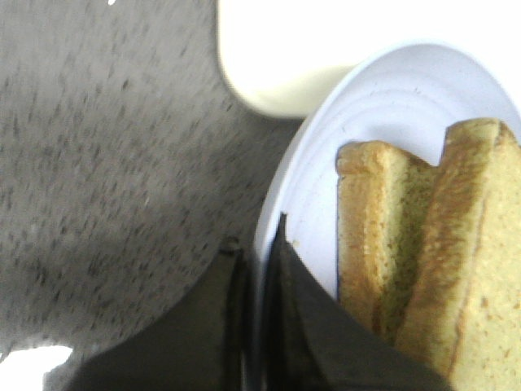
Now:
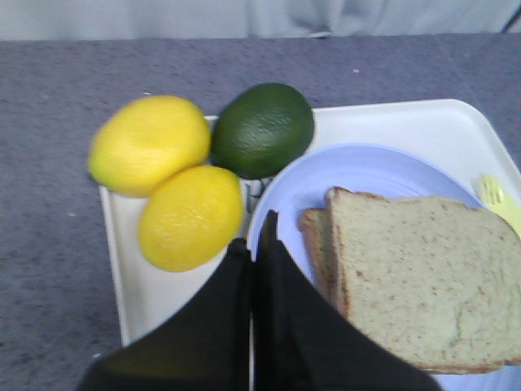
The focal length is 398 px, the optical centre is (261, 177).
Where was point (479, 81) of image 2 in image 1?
out of view
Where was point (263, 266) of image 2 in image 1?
on the gripper
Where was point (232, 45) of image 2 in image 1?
out of view
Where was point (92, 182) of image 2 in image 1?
out of view
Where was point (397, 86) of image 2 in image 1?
out of view
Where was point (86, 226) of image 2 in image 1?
out of view
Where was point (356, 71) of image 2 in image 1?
out of view
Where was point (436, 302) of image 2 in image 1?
out of view
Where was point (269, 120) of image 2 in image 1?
out of view
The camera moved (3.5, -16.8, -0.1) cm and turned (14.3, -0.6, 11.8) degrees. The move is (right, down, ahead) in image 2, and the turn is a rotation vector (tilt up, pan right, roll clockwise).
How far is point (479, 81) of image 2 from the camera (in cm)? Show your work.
In image 1: out of view, so can't triangulate
Estimated depth ~ 48.7 cm
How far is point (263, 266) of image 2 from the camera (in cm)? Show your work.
In image 1: it moves with the camera, so can't triangulate
Estimated depth ~ 11.0 cm
